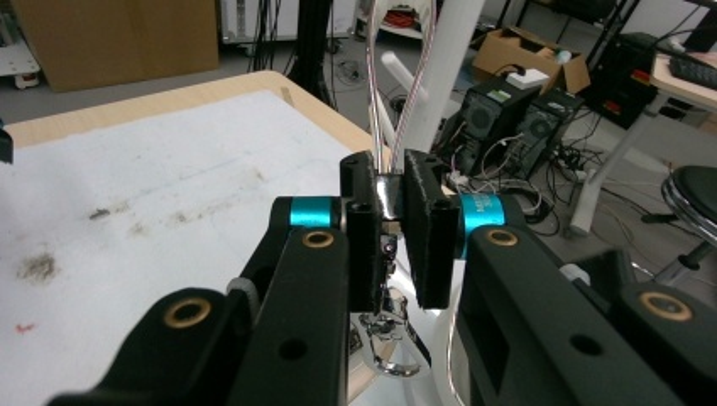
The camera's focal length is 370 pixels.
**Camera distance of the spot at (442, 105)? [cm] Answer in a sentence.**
The z-distance from the camera to the spot at (442, 105) is 22.1 centimetres.

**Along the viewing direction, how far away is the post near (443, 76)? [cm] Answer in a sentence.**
The distance from the camera to the post near (443, 76) is 20.9 centimetres.

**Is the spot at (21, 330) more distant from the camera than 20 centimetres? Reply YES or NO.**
YES.

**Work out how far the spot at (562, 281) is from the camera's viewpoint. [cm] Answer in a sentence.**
In this image, the depth of the spot at (562, 281) is roughly 6.2 centimetres.

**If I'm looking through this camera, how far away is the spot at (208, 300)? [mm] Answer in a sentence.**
The z-distance from the camera to the spot at (208, 300) is 60 millimetres.

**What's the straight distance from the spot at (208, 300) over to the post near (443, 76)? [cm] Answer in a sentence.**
The distance separating the spot at (208, 300) and the post near (443, 76) is roughly 18.8 centimetres.

